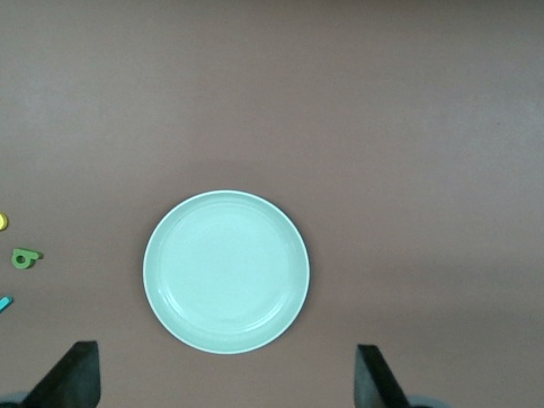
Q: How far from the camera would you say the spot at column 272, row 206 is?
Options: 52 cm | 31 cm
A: 52 cm
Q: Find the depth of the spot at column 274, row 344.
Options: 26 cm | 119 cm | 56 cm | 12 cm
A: 56 cm
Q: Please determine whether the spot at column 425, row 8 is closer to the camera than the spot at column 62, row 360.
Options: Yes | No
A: No
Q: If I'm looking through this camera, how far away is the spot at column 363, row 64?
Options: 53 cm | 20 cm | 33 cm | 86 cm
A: 53 cm
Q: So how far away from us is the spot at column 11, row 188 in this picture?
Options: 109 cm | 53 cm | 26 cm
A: 53 cm
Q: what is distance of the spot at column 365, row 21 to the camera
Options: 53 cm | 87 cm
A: 53 cm
